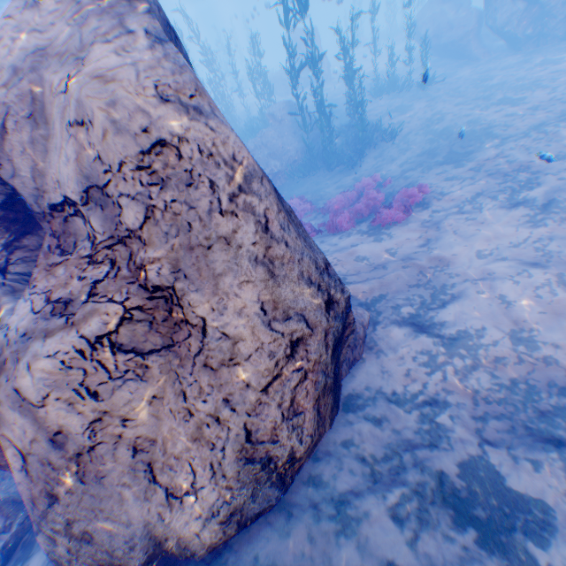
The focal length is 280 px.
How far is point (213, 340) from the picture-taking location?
2771 millimetres

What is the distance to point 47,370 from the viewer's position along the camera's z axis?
257cm

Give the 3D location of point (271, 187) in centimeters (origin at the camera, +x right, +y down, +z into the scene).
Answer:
(-13, -102, 302)

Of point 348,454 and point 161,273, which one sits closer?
point 161,273

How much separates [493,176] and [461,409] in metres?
8.43

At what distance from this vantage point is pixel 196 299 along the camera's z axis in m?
2.77

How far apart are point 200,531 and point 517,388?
5.34 meters

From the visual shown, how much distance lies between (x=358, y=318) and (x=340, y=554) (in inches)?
142

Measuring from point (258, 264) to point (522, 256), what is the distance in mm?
7240

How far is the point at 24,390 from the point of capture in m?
2.64

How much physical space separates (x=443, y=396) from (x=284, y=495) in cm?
319

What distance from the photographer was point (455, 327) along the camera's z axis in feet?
19.7

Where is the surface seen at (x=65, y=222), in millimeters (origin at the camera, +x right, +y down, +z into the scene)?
(-2628, -733, 3426)

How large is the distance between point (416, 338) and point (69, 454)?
593 cm

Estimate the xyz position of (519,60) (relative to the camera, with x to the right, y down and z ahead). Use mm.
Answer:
(13897, -13066, 16625)

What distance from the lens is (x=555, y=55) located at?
15570 millimetres

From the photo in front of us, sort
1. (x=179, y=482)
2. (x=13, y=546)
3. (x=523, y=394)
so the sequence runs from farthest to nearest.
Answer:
(x=13, y=546), (x=523, y=394), (x=179, y=482)

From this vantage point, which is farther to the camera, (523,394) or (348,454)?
(523,394)

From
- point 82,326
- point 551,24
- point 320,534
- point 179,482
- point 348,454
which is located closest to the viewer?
point 82,326

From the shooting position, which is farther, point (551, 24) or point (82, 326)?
point (551, 24)

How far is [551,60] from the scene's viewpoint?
599 inches

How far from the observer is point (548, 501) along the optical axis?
145 inches

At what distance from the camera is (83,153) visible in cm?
278
